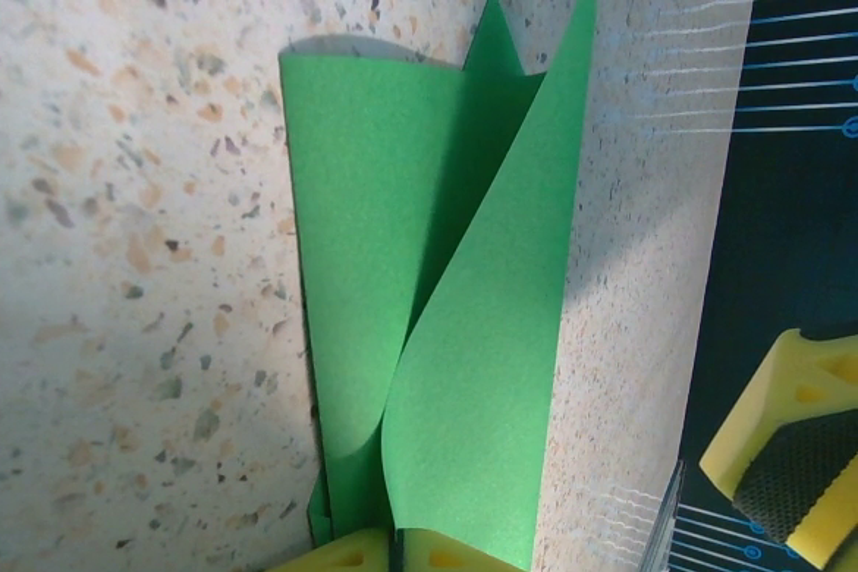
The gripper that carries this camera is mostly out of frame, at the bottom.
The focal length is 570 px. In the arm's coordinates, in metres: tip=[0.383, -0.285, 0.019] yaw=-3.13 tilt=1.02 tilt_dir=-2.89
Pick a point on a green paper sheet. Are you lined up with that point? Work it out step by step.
Green paper sheet: at (477, 365)
Where the gripper would land if lowered straight down: (356, 544)
Gap right in the image: about 0.027 m
Gap up in the image: about 0.027 m
Image right, in the arm's axes = (cos(yaw), sin(yaw)) = (cos(-3.13), sin(-3.13)) = (-1.000, -0.012)
Image up, in the arm's axes = (-sin(yaw), cos(yaw)) = (0.012, -1.000)
Move = gap right * image right + gap up * image up = 0.027 * (-1.000, -0.012) + 0.027 * (0.012, -1.000) = (-0.027, -0.027) m
Target = tip + move = (0.383, -0.285) + (-0.027, -0.027) = (0.356, -0.312) m
Length of the move = sqrt((-0.027)^2 + (-0.027)^2) = 0.038 m
Lined up (within 0.02 m)? 0.038 >= 0.02, so no
